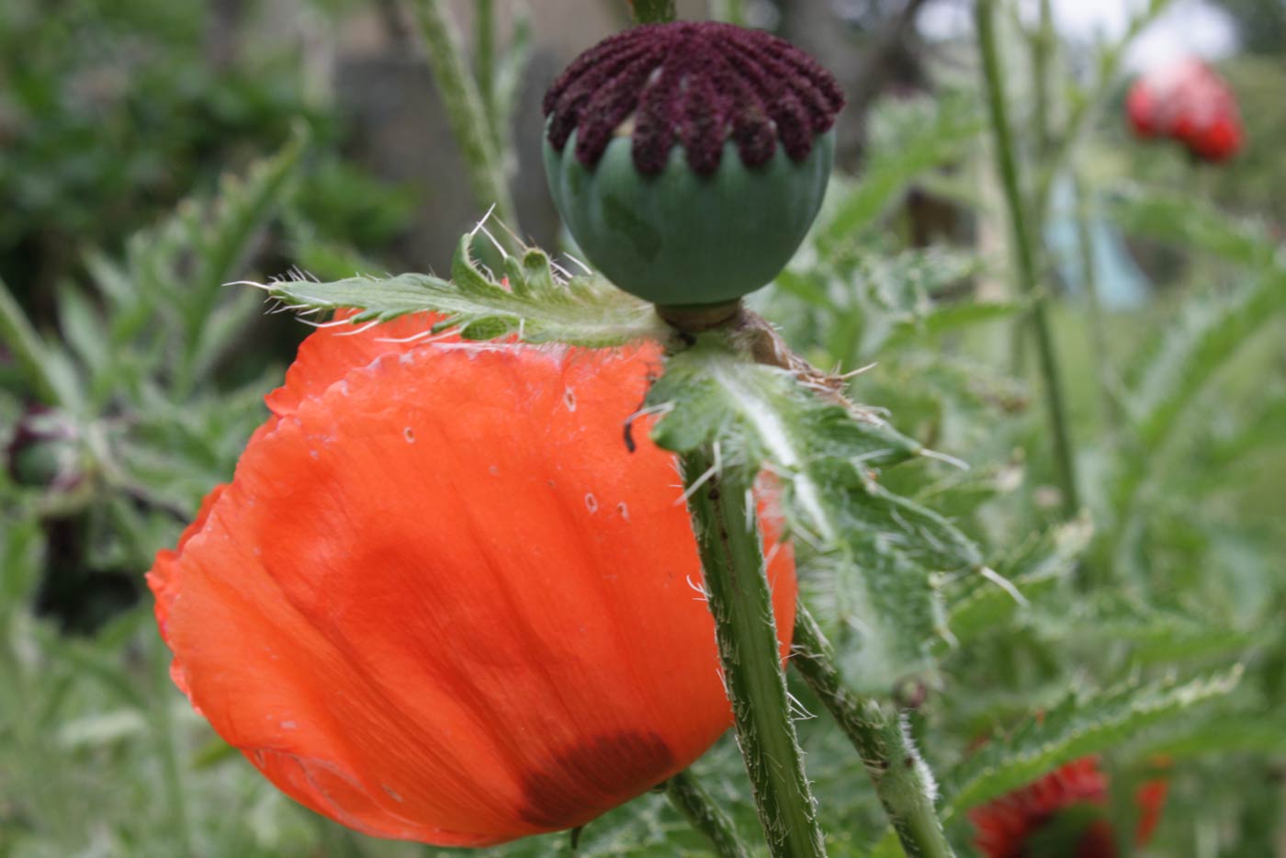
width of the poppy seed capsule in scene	1.1 inches
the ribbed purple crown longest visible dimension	1.1 inches
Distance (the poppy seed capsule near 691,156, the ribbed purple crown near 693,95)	0.2 inches
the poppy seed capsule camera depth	6.6 inches
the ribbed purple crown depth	6.7 inches
